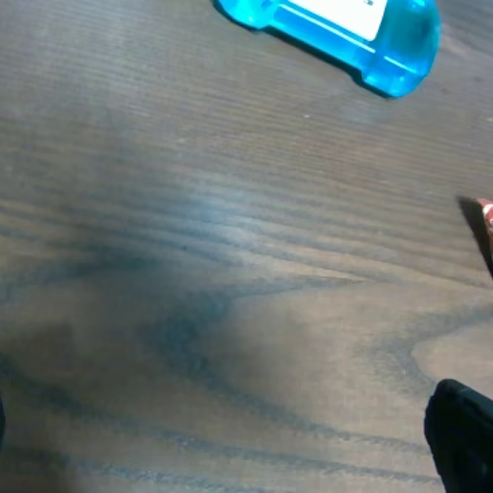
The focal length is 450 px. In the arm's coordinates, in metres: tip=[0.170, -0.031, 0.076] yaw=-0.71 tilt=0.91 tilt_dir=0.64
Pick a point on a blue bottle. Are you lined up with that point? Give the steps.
Blue bottle: pixel (374, 33)
Spot straight below the gripper: (147, 422)
Error right in the image ≈ 0.109 m
Error up in the image ≈ 0.204 m
Image right, in the arm's axes = (cos(yaw), sin(yaw)) = (cos(-0.71), sin(-0.71)) = (0.758, -0.652)
Image up, in the arm's axes = (-sin(yaw), cos(yaw)) = (0.652, 0.758)
Move = error right × image right + error up × image up = 0.109 × (0.758, -0.652) + 0.204 × (0.652, 0.758) = (0.216, 0.084) m
New position = tip + move = (0.170, -0.031) + (0.216, 0.084) = (0.386, 0.053) m
Length of the move = √(0.216² + 0.084²) = 0.232 m
Lined up (within 0.02 m)? 0.232 ≥ 0.02, so no
